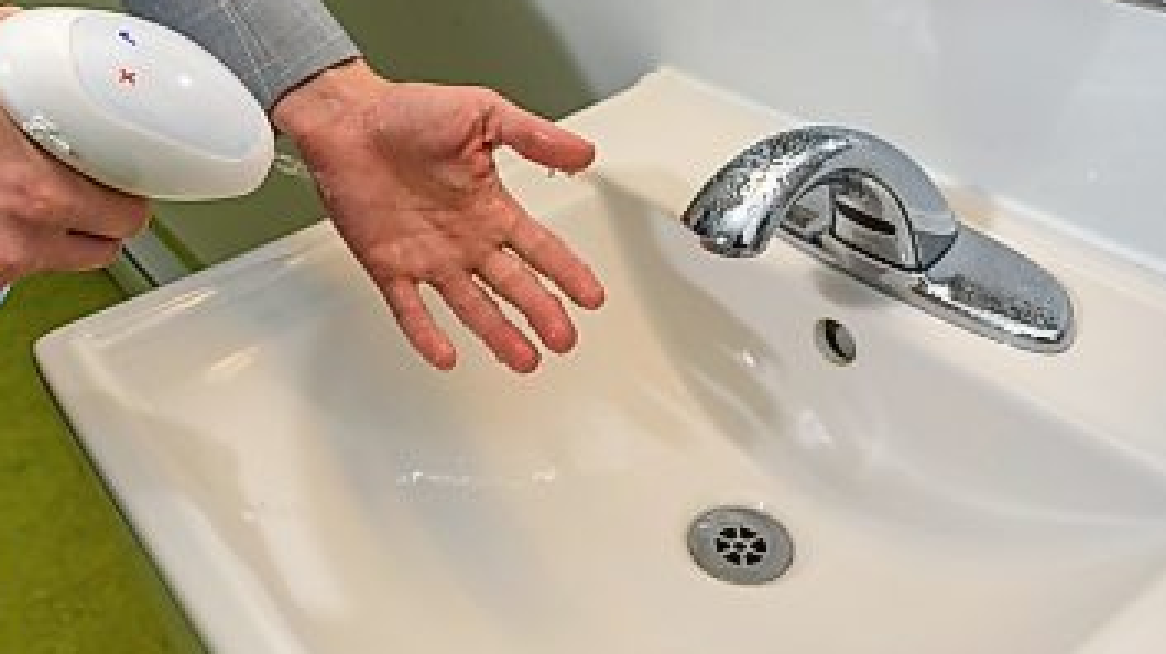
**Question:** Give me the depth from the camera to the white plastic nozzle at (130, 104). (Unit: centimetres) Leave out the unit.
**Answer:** 54.0

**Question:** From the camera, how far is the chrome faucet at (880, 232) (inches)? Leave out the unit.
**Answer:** 29.4

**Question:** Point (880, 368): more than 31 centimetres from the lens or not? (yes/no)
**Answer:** yes

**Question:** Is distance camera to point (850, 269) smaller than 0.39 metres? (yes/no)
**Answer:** no

